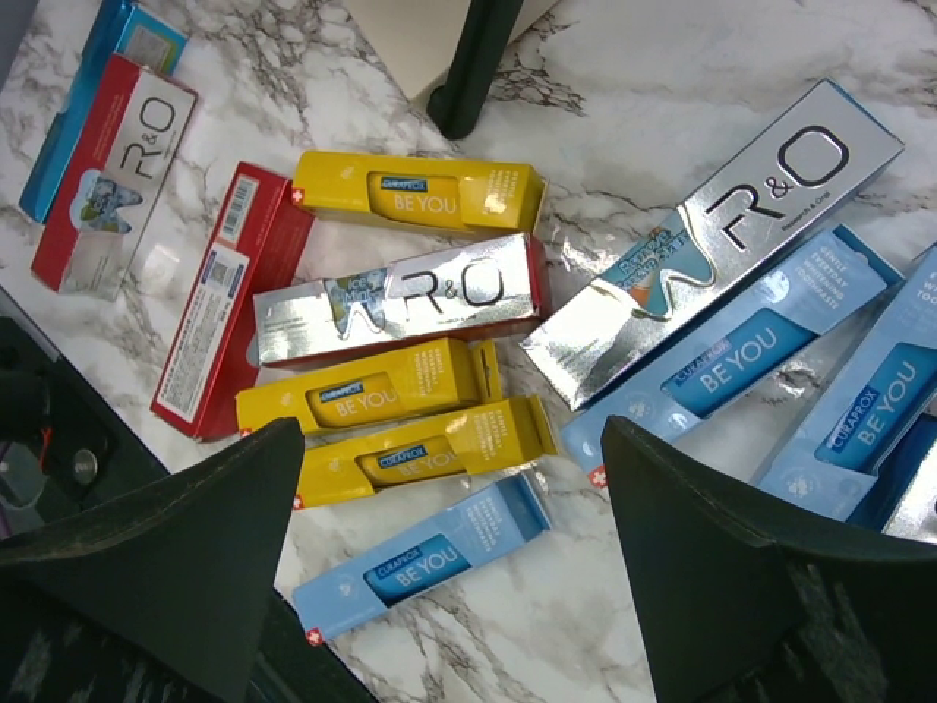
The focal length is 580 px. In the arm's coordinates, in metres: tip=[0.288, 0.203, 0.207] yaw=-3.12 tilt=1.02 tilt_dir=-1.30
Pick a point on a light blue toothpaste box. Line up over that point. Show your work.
Light blue toothpaste box: pixel (830, 274)
Going straight down, the gripper lands at: (579, 420)
Error right in the image ≈ 0.117 m
Error up in the image ≈ 0.064 m
Image right, in the arm's axes = (cos(yaw), sin(yaw)) = (cos(-3.12), sin(-3.12)) = (-1.000, -0.022)
Image up, in the arm's axes = (-sin(yaw), cos(yaw)) = (0.022, -1.000)
Move = error right × image right + error up × image up = 0.117 × (-1.000, -0.022) + 0.064 × (0.022, -1.000) = (-0.116, -0.067) m
Goal = tip + move = (0.288, 0.203) + (-0.116, -0.067) = (0.172, 0.136) m
Distance to move = √((-0.116)² + (-0.067)²) = 0.134 m
Lined up to begin with (within 0.02 m)? 0.134 ≥ 0.02, so no
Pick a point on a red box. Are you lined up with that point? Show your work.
Red box: pixel (261, 230)
Going straight down, the gripper lands at: (579, 420)
Error right in the image ≈ -0.201 m
Error up in the image ≈ 0.125 m
Image right, in the arm's axes = (cos(yaw), sin(yaw)) = (cos(-3.12), sin(-3.12)) = (-1.000, -0.022)
Image up, in the arm's axes = (-sin(yaw), cos(yaw)) = (0.022, -1.000)
Move = error right × image right + error up × image up = -0.201 × (-1.000, -0.022) + 0.125 × (0.022, -1.000) = (0.204, -0.121) m
Goal = tip + move = (0.288, 0.203) + (0.204, -0.121) = (0.492, 0.082) m
Distance to move = √(0.204² + (-0.121)²) = 0.237 m
Lined up (within 0.02 m)? 0.237 ≥ 0.02, so no
